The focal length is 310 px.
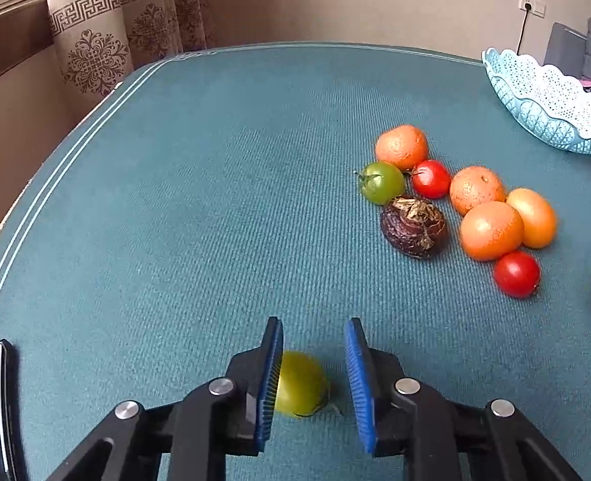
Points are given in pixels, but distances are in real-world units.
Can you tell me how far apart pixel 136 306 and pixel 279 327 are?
3.90 inches

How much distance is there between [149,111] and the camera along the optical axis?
0.31 m

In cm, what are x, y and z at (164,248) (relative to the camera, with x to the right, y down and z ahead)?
(-8.2, 0.4, 18.4)

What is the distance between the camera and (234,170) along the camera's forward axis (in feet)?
0.75

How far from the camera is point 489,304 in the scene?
0.15 meters

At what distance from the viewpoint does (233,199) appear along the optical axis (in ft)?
0.69

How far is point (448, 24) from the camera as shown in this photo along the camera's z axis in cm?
109.5

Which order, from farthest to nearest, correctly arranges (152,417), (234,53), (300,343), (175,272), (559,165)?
(234,53) → (559,165) → (175,272) → (300,343) → (152,417)

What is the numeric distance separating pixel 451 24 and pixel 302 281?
158.4cm

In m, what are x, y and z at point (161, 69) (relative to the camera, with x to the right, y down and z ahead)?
(-0.210, -0.265, 0.403)

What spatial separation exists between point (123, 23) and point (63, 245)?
1.725 feet

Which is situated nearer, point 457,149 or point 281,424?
point 281,424

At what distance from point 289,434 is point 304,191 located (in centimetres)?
15.2

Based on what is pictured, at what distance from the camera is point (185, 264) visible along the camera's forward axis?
6.94 inches

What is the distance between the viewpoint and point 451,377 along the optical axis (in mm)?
129

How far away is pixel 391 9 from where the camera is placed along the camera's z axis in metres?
1.09

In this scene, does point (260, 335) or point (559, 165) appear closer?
point (260, 335)
